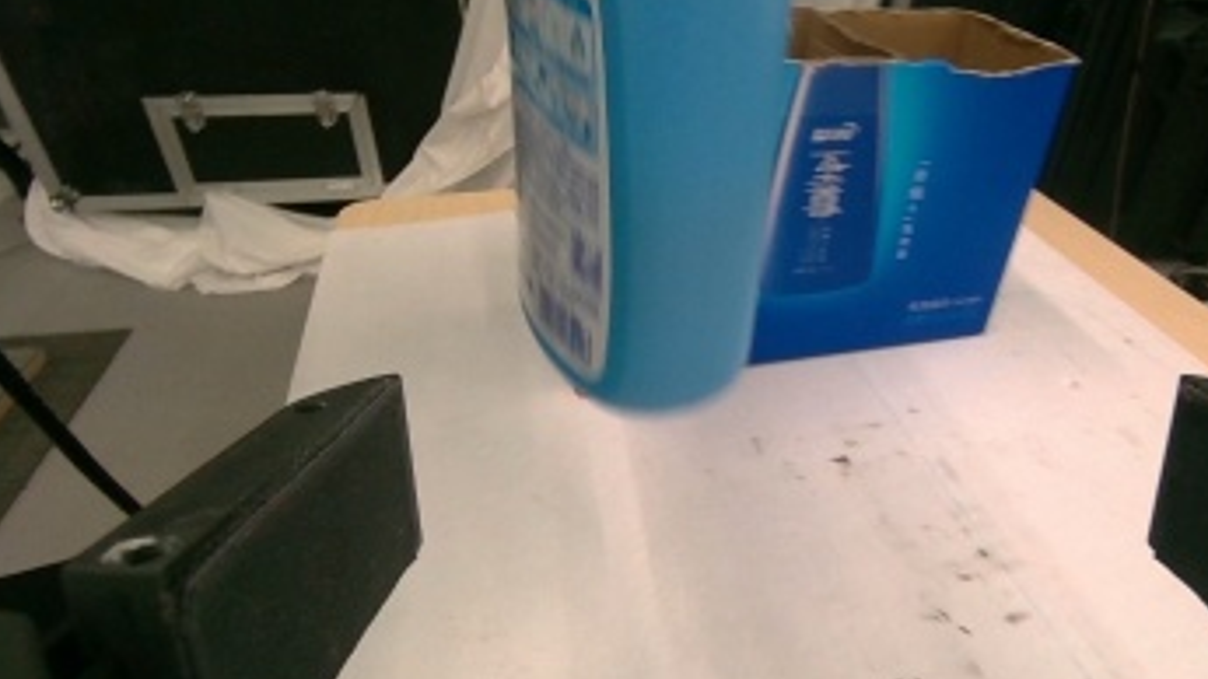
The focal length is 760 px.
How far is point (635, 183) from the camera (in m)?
0.148
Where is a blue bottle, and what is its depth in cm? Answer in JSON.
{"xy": [646, 15], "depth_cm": 13.1}
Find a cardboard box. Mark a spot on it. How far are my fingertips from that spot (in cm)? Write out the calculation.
Where the fingertips would meet: pixel (773, 400), depth: about 11.2 cm
Cardboard box: pixel (929, 85), depth: about 34.7 cm
Forward = object depth - fingertip depth = 34.7 - 11.2 = 23.5 cm
Right of the fingertips: about 9.0 cm
Down from the fingertips: about -13.0 cm
Total distance = sqrt(forward^2 + right^2 + down^2) = sqrt(23.5^2 + 9.0^2 + (-13.0)^2) = 28.3 cm
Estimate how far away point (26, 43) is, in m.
1.653
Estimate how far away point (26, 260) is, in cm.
190.3
